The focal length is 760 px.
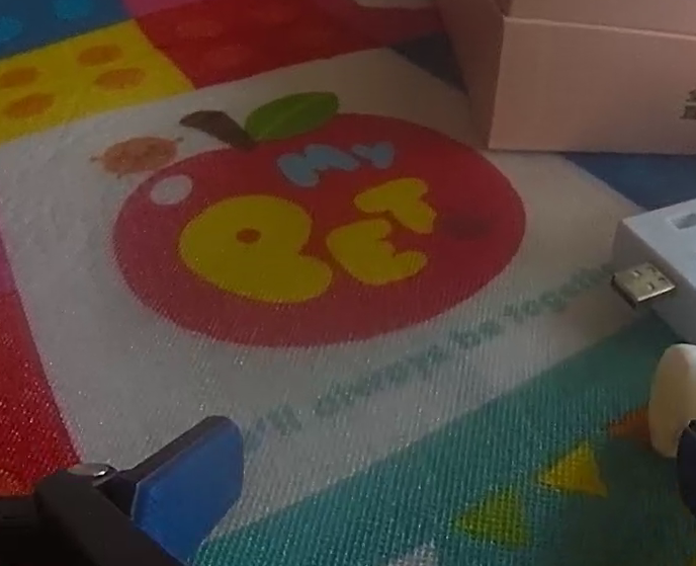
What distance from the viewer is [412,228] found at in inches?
9.25

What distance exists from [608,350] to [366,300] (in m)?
0.07

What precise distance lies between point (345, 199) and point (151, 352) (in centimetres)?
8.8

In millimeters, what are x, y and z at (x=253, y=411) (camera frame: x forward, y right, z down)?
(176, -23, 30)

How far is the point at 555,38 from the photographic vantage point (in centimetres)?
24.2

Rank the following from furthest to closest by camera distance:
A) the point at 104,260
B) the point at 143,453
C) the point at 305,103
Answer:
the point at 305,103 → the point at 104,260 → the point at 143,453

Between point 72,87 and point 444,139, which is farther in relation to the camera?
point 72,87

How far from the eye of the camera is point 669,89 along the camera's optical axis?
0.827 feet

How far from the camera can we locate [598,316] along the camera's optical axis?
0.20 metres

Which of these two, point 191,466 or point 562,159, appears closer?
point 191,466

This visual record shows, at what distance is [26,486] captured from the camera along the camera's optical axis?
15.4cm

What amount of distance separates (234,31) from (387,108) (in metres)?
0.12

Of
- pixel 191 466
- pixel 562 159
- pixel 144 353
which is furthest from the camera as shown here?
pixel 562 159

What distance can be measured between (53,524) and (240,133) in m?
0.21

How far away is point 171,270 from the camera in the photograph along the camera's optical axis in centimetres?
21.5

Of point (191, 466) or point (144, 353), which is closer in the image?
point (191, 466)

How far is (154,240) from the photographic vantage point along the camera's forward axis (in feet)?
0.74

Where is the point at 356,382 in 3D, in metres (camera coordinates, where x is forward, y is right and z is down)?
(0.185, 0.002, 0.024)

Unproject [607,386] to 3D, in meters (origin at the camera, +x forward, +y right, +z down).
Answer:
(0.183, 0.065, 0.027)

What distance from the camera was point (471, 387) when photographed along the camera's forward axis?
183 millimetres

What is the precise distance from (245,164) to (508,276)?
102mm

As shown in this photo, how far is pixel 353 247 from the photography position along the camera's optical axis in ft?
0.74
